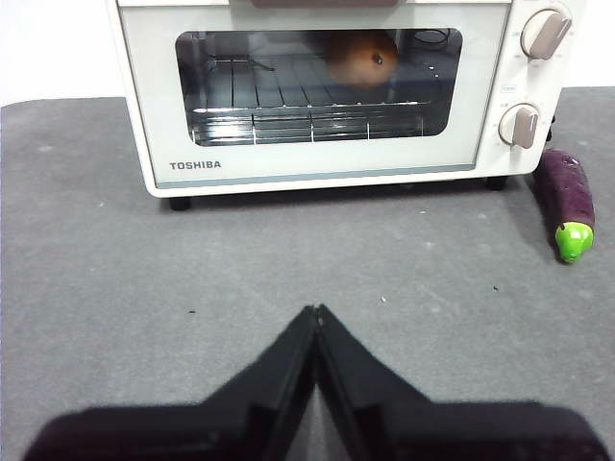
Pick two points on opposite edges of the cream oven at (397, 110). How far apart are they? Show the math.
Real span ~ 35.6 cm
Edges: (128, 110), (554, 110)
Span in the image = 554 - 128 = 426 px
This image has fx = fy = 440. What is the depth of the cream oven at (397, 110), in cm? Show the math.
Depth = focal length * real span / span in the image = 440 * 35.6 / 426 = 36.8 cm
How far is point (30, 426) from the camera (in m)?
0.227
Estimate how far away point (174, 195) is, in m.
0.377
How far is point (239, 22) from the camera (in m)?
0.312
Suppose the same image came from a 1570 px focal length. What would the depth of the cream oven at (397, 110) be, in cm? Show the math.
Depth = focal length * real span / span in the image = 1570 * 35.6 / 426 = 131.2 cm
